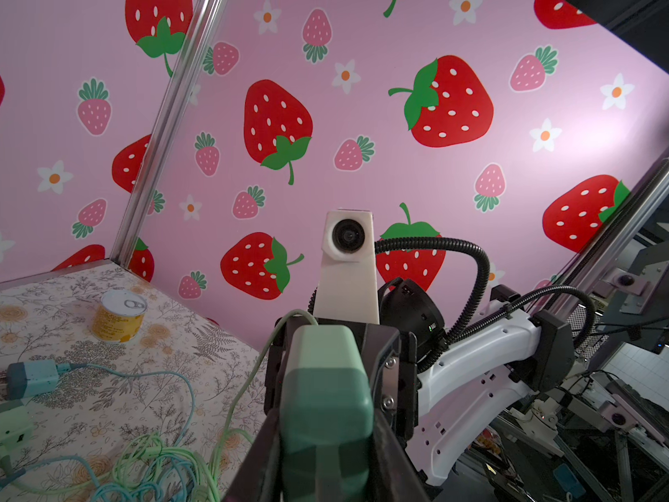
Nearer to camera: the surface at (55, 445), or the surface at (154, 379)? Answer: surface at (55, 445)
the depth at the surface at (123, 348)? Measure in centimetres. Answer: 49.9
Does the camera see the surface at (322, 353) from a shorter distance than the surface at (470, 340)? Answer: yes
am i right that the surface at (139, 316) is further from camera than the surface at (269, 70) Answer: no
